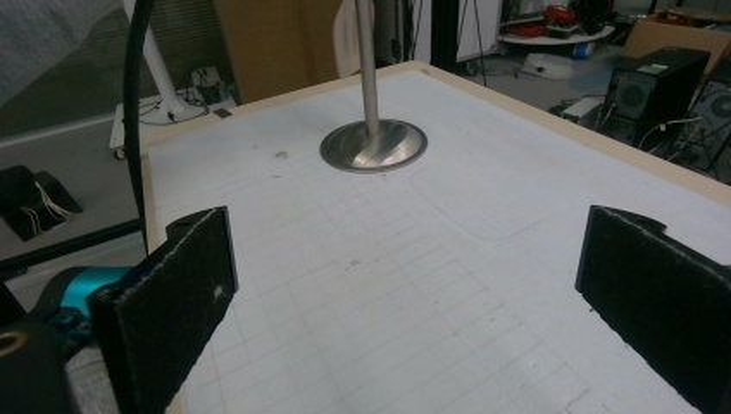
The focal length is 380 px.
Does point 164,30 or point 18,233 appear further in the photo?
point 164,30

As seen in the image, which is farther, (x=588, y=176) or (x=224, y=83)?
(x=224, y=83)

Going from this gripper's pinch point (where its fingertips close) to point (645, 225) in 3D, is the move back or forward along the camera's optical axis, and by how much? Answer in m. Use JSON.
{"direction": "back", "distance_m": 0.041}

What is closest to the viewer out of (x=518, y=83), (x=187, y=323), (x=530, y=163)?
(x=187, y=323)

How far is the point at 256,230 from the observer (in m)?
0.395

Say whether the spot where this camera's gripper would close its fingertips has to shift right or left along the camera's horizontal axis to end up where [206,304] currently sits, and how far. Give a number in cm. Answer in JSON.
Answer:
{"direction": "left", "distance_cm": 4.1}

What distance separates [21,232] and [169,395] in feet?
6.072

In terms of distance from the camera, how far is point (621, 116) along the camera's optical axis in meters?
1.575

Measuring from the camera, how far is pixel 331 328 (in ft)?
0.956

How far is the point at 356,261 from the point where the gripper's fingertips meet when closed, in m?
0.239

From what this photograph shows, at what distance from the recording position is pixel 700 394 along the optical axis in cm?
6.1

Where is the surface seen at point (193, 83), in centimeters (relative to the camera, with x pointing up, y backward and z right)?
(73.6, -223.7, -102.6)

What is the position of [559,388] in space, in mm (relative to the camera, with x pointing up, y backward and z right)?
(-118, -240, 125)

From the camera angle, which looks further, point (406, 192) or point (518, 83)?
point (518, 83)

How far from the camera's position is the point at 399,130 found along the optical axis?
0.524 meters

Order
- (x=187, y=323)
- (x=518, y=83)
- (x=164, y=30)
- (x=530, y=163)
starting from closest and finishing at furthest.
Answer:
(x=187, y=323), (x=530, y=163), (x=164, y=30), (x=518, y=83)

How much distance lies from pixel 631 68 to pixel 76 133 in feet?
9.447

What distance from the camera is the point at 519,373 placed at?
0.250 metres

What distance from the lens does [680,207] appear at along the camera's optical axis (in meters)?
0.365

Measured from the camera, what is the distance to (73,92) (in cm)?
222.4

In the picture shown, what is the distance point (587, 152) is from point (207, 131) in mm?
549

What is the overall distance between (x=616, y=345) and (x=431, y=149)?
307 millimetres

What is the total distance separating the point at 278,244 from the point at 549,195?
288mm

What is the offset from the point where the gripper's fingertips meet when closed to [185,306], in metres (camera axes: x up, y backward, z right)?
(-0.012, 0.045, -0.041)

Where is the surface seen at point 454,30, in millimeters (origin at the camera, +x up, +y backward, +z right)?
(690, -1462, 349)

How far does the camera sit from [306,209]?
1.364 ft

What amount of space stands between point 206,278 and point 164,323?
14 millimetres
